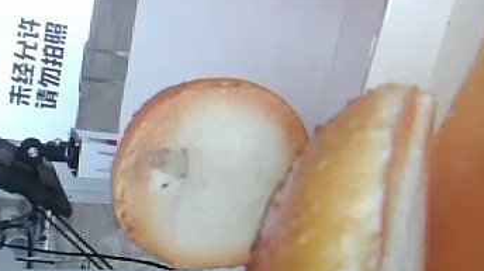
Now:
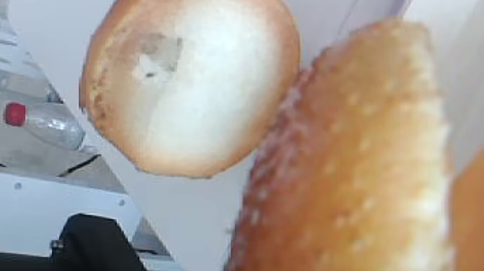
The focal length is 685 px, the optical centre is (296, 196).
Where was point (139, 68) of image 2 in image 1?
[154, 181]
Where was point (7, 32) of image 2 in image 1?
hidden
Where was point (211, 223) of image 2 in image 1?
out of view
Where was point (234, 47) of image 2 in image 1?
[239, 144]
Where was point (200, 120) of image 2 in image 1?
[223, 214]
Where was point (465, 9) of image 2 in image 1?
[427, 68]
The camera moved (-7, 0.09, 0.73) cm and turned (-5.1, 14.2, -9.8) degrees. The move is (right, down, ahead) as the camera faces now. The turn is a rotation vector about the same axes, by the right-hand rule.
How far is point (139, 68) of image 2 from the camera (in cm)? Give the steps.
In image 1: (154, 181)
Lens distortion: small
With the camera's turn undone = (154, 181) rotated by (5.1, -14.2, 9.8) degrees = (-27, 74)
Parallax in x = -27 - 139 = -166 px
Pixels from centre = -27 - 296 = -323 px
Depth = (focal length · move right - pixels from centre · move ahead) / parallax = (685 · (-7) - (-323) · 0.73) / (-166) = (-4795 - (-235.79)) / (-166) = -4559.21 / (-166) = 27.5 cm
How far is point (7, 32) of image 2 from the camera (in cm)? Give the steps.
In image 1: hidden, so can't triangulate
Depth by eye ≈ 115.2 cm
